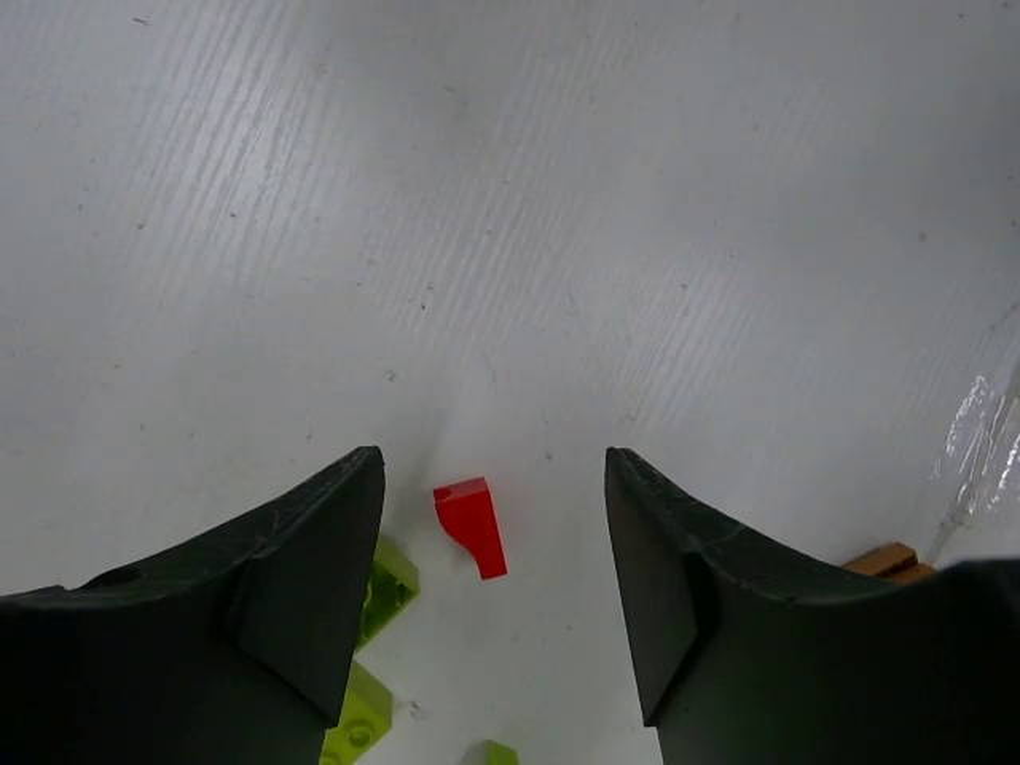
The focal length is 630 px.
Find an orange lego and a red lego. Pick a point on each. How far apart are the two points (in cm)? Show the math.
Orange lego: at (886, 558), depth ≈ 24.7 cm
Red lego: at (470, 526), depth ≈ 21.3 cm
Difference across the image ≈ 16.5 cm
Depth difference = 24.7 - 21.3 = 3.4 cm
Distance = √(difference across the image² + depth difference²) = √(16.5² + 3.4²) = 16.8 cm
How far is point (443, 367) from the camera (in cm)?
21.6
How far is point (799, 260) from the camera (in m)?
0.231
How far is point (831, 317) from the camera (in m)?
0.237
